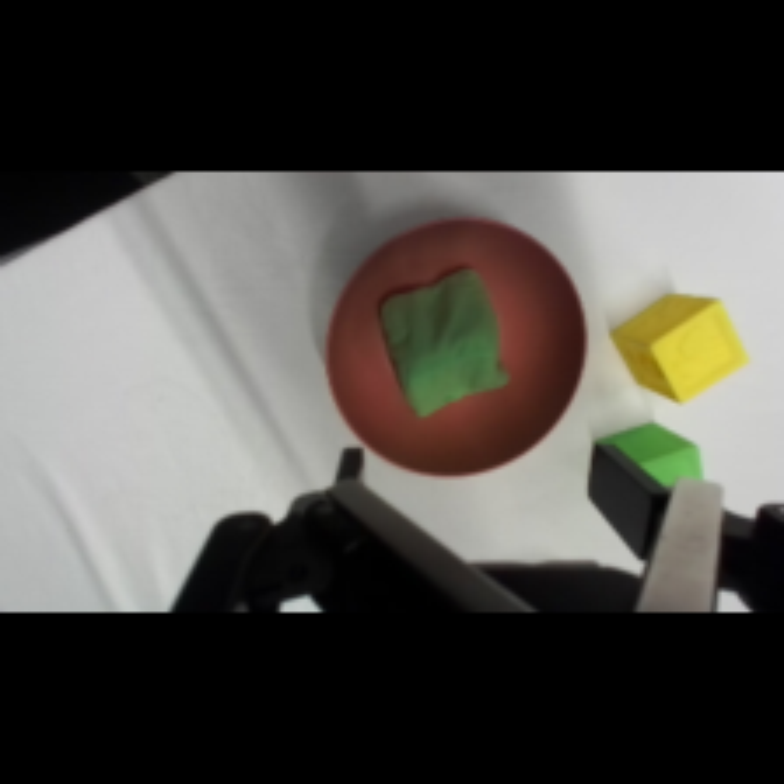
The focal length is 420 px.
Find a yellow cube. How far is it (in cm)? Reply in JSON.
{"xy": [680, 348], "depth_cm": 30.0}
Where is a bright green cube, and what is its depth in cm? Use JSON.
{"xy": [659, 453], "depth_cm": 32.8}
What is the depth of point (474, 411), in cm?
34.4
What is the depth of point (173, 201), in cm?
30.0
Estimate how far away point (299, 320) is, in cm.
32.8
